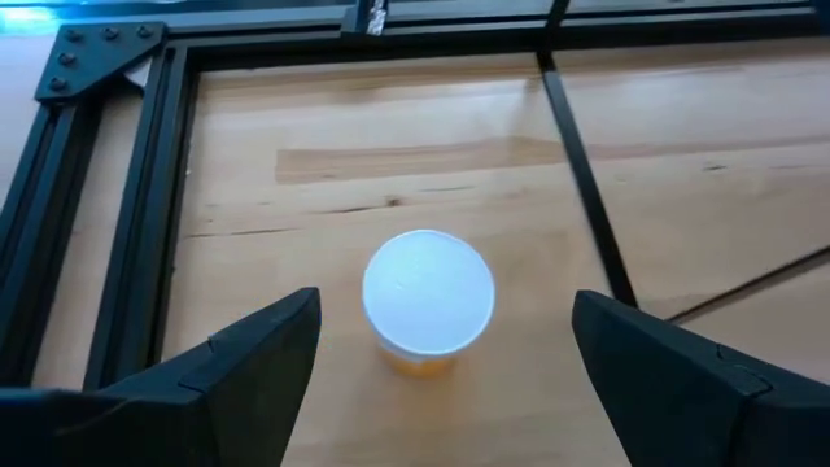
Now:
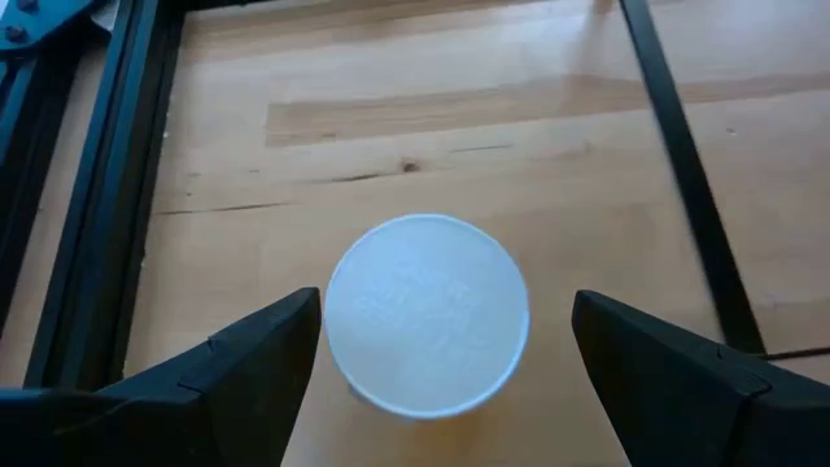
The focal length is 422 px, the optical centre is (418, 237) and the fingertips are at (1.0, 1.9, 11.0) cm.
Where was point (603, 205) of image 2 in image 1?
[537, 232]
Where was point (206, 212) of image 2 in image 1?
[226, 235]
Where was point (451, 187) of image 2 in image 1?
[426, 217]
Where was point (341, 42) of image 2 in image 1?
[334, 103]
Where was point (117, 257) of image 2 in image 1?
[154, 272]
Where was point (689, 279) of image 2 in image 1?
[597, 285]
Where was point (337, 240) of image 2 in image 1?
[338, 257]
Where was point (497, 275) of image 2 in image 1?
[477, 274]
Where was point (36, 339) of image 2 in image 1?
[94, 336]
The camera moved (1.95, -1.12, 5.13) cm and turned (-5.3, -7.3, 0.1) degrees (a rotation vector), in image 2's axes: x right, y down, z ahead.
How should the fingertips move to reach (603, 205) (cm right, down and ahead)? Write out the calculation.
Same point in image 1: (537, 232)
Lens distortion: small
With the camera's turn undone = (537, 232) rotated by (5.3, 7.3, -0.1) degrees = (598, 191)
Shift in y = 191 - 205 = -14 px
Pixels from centre = 191 - 237 = -46 px
Depth = (focal length · move down - pixels from centre · move ahead) / shift = (422 · (-1.12) - (-46) · 5.13) / (-14) = (-472.64 - (-235.98)) / (-14) = -236.66 / (-14) = 16.9 cm
Right of the camera = (x - centre x) · depth / focal length = (603 - 418) · 16.9 / 422 = 7.4 cm
Down from the camera = (y - centre y) · depth / focal length = (205 - 237) · 16.9 / 422 = -1.3 cm
From the fingertips = (right, down, depth) - fingertips = (7.4, -1.3, 16.9) - (1.0, 1.9, 11.0) = (6.4, -3.2, 5.9) cm
Is that point where the fingertips would close? no
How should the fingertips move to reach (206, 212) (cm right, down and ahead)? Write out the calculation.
Same point in image 1: (226, 235)
Lens distortion: small
With the camera's turn undone = (226, 235) rotated by (5.3, 7.3, -0.1) degrees = (287, 197)
Shift in x = 287 - 206 = 81 px
Pixels from centre = 287 - 418 = -131 px
Depth = (focal length · move right - pixels from centre · move ahead) / shift = (422 · 1.95 - (-131) · 5.13) / 81 = (822.9 - (-672.03)) / 81 = 1494.93 / 81 = 18.5 cm
Right of the camera = (x - centre x) · depth / focal length = (206 - 418) · 18.5 / 422 = -9.3 cm
Down from the camera = (y - centre y) · depth / focal length = (212 - 237) · 18.5 / 422 = -1.1 cm
From the fingertips = (right, down, depth) - fingertips = (-9.3, -1.1, 18.5) - (1.0, 1.9, 11.0) = (-10.3, -3.0, 7.5) cm
Is that point where the fingertips would close? no
